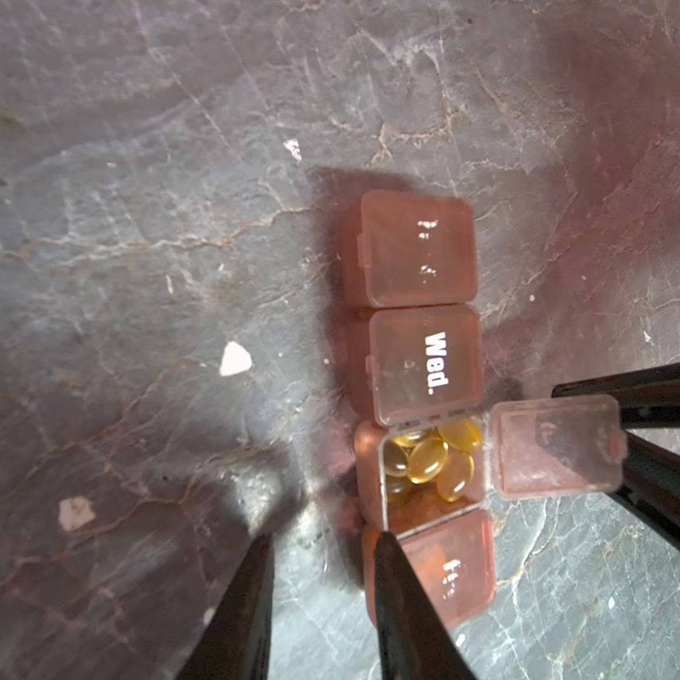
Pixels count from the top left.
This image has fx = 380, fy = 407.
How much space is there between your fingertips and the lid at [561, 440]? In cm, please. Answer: 7.9 centimeters
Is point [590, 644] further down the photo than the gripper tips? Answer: yes
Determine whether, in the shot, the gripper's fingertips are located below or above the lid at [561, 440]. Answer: below
